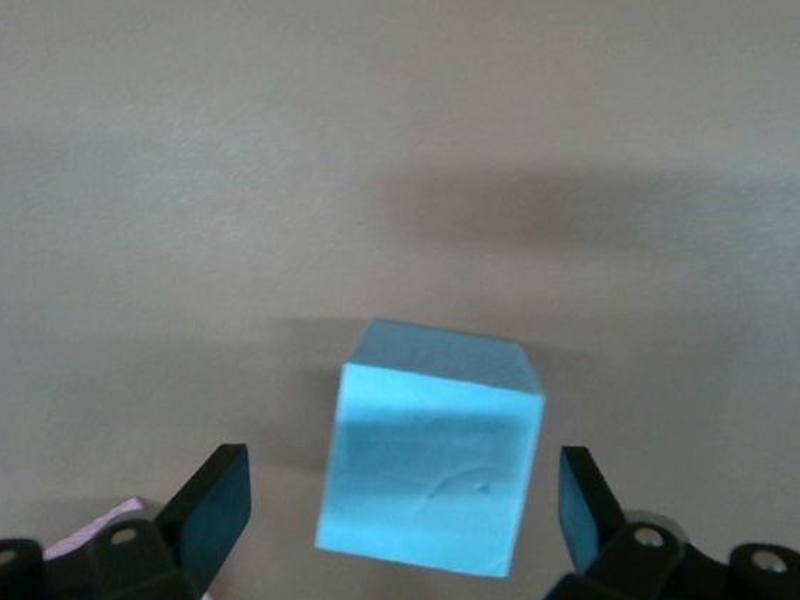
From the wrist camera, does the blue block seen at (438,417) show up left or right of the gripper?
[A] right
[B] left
[A]
